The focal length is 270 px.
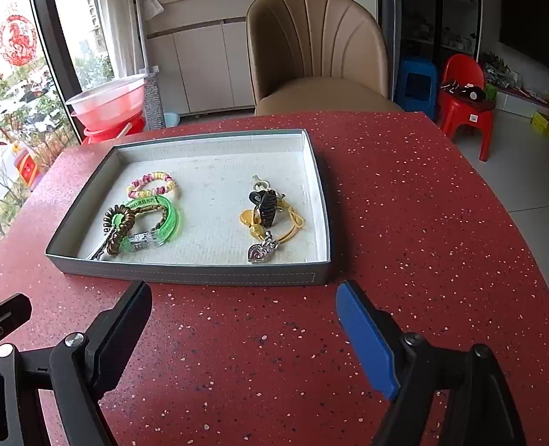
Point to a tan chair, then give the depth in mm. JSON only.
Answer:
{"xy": [317, 51], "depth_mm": 908}

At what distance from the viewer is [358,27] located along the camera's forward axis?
30.83 inches

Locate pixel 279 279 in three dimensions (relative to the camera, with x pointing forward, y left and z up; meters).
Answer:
(0.224, -0.005, -0.047)

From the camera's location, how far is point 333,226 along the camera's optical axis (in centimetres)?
27.9

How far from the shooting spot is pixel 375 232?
27.0 centimetres

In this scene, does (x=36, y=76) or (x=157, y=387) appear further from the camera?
(x=36, y=76)

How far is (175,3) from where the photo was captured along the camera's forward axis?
3.398 feet

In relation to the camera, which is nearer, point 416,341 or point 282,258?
point 416,341

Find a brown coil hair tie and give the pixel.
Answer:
[118, 225]

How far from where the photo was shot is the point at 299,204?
0.30 metres

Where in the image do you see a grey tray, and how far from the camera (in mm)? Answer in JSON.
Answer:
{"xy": [206, 277], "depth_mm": 222}

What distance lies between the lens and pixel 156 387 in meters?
0.17

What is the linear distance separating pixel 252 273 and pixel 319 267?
0.05m

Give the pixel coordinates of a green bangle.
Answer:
(169, 219)

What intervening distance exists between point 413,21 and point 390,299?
6.628 ft

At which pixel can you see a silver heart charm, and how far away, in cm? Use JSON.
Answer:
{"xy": [261, 253], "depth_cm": 25.1}

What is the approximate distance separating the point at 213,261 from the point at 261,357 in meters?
0.10

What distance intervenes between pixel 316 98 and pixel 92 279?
801mm

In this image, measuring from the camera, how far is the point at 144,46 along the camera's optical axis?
1.14m

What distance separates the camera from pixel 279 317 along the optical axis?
0.702ft

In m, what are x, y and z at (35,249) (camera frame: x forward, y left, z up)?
(0.261, 0.321, -0.041)

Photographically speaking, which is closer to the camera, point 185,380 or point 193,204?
point 185,380

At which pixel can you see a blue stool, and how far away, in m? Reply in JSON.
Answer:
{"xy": [418, 84], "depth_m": 1.415}
